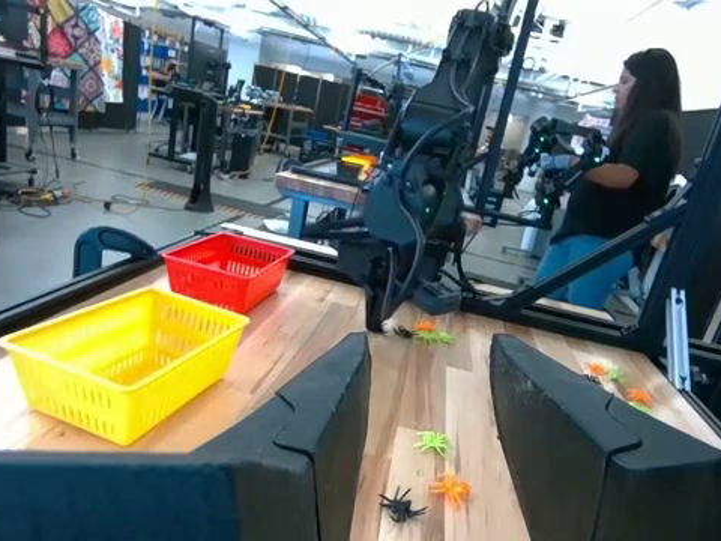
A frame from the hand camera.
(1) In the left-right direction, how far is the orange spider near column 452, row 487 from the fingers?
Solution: 3.7 centimetres to the right
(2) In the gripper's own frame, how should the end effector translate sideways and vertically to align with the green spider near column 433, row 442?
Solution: 2.6 centimetres to the right, then 22.7 centimetres down
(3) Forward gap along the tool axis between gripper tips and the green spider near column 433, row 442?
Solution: Approximately 25.3 centimetres
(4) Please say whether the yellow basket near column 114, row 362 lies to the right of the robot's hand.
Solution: No
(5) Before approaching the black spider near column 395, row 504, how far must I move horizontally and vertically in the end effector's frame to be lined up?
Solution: 0.7 centimetres to the left, then 21.7 centimetres down
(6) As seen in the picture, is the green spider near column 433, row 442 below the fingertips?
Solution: Yes
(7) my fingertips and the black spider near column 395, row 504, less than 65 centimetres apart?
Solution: Yes
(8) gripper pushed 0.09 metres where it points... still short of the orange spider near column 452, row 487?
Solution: Yes
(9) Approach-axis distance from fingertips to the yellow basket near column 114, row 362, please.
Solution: Approximately 27.7 centimetres
